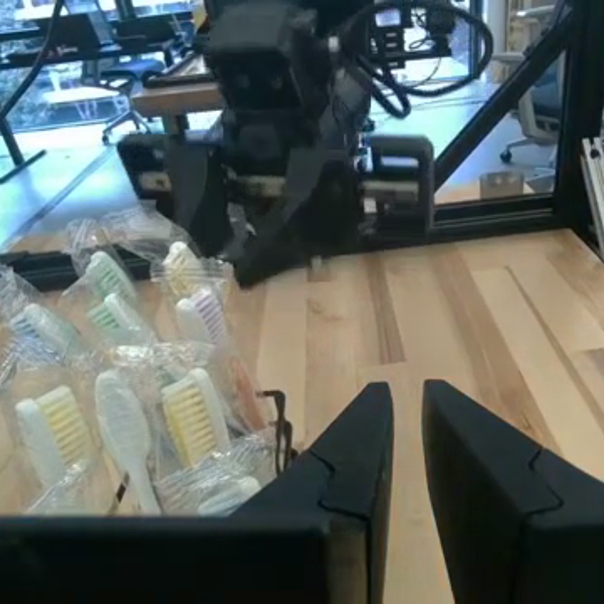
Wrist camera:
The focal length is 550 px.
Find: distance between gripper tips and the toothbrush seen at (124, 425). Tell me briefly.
10.4 cm, roughly.

